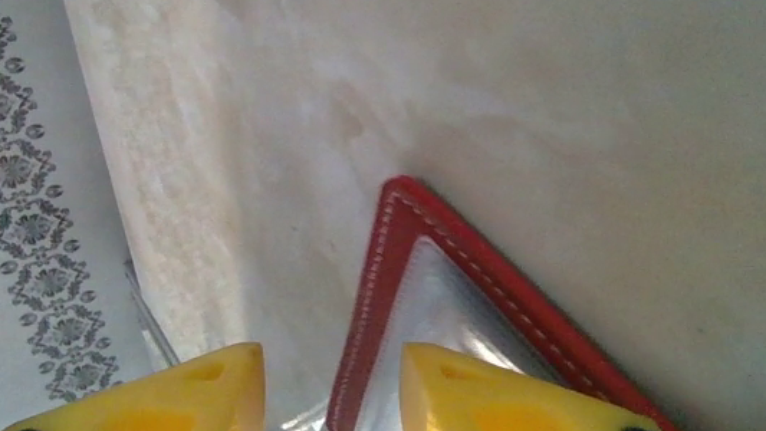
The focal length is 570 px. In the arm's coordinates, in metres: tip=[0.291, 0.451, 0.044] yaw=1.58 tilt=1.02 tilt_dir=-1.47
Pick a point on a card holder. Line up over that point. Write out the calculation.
Card holder: pixel (466, 244)
Spot straight below the gripper: (453, 308)
Error right in the image ≈ -0.001 m
Error up in the image ≈ 0.014 m
Image right, in the arm's axes = (cos(yaw), sin(yaw)) = (cos(1.58), sin(1.58)) = (-0.009, 1.000)
Image up, in the arm's axes = (-sin(yaw), cos(yaw)) = (-1.000, -0.009)
Move = error right × image right + error up × image up = -0.001 × (-0.009, 1.000) + 0.014 × (-1.000, -0.009) = (-0.014, -0.001) m
Target = tip + move = (0.291, 0.451) + (-0.014, -0.001) = (0.277, 0.450) m
Distance to move = √((-0.014)² + (-0.001)²) = 0.014 m
Lined up before the move (within 0.02 m)? 0.014 < 0.02, so yes
